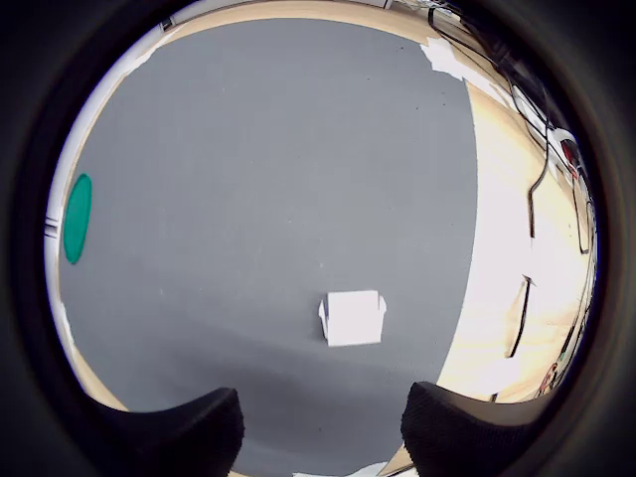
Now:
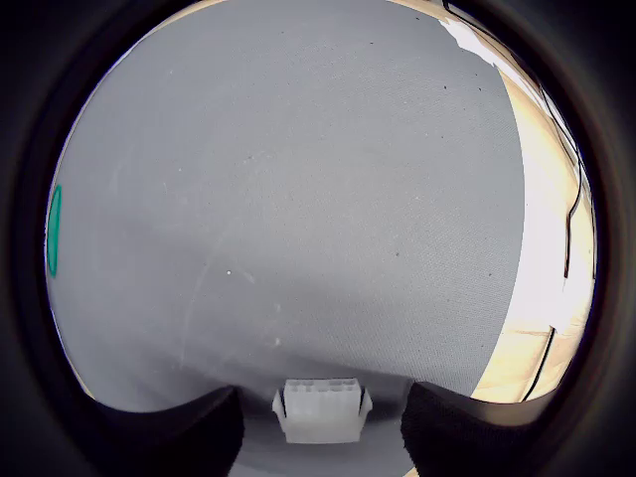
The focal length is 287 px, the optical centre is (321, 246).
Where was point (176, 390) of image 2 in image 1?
[233, 324]
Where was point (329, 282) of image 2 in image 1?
[352, 225]
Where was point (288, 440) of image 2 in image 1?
[330, 343]
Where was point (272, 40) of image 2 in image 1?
[302, 74]
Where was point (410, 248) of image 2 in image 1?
[397, 206]
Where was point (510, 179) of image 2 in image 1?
[465, 165]
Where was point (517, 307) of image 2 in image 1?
[481, 250]
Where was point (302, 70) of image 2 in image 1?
[326, 100]
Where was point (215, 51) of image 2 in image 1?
[258, 77]
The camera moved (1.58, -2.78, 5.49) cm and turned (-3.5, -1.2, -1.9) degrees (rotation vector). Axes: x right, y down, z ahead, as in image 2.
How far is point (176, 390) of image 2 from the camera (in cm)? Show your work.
In image 1: (233, 324)
Lens distortion: too large to triangulate
Depth by eye ≈ 8.0 cm
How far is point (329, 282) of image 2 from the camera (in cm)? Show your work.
In image 1: (352, 225)
Lens distortion: small
Corrected for the turn = (352, 225) rotated by (3.5, 1.2, 1.9) degrees = (359, 208)
Disparity in y = 208 - 282 = -74 px
Pixels from centre = 208 - 246 = -38 px
Depth = (focal length · move down - pixels from centre · move ahead) / disparity = (287 · (-2.78) - (-38) · 5.49) / (-74) = (-797.86 - (-208.62)) / (-74) = -589.24 / (-74) = 8.0 cm
